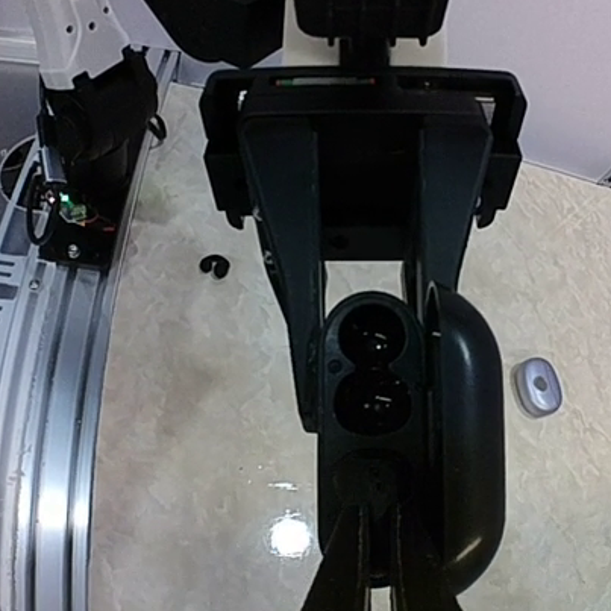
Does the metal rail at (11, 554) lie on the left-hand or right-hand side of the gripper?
Pretty sure it's left.
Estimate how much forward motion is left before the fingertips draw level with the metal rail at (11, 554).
It's 9.7cm.
